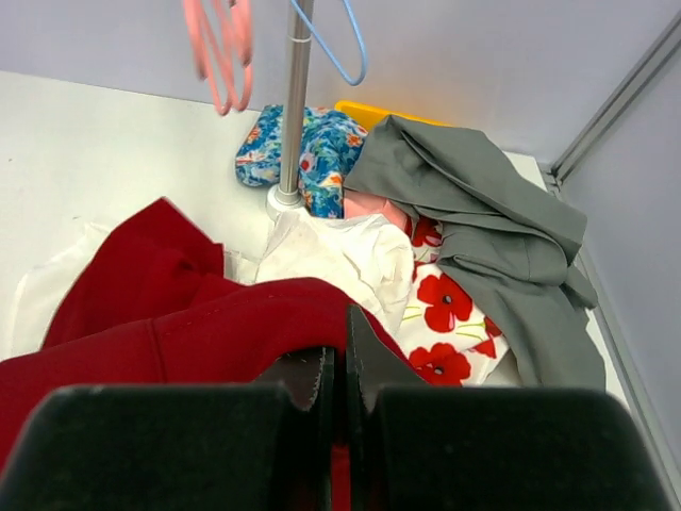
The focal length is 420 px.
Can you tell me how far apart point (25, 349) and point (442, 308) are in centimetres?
43.4

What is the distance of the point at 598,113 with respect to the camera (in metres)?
0.720

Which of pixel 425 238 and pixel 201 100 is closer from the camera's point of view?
pixel 425 238

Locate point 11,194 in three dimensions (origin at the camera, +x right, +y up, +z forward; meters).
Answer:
(-0.425, 0.084, 0.524)

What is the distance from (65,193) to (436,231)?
48.8cm

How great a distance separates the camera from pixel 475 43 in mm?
621

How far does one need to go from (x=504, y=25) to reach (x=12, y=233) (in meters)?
0.712

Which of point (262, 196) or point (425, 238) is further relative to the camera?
point (262, 196)

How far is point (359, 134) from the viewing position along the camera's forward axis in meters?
0.614

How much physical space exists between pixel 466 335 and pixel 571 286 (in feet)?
0.663

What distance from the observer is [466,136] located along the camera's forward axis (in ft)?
1.942

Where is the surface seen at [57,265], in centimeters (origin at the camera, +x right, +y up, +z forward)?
(-33.5, -0.6, 48.1)

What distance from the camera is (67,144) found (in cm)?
58.9

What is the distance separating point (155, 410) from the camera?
3.3 centimetres

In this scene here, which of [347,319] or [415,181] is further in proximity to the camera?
[415,181]

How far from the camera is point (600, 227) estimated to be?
0.719m

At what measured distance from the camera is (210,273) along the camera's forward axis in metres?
0.442

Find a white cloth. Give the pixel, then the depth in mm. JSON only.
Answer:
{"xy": [341, 250], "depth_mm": 408}
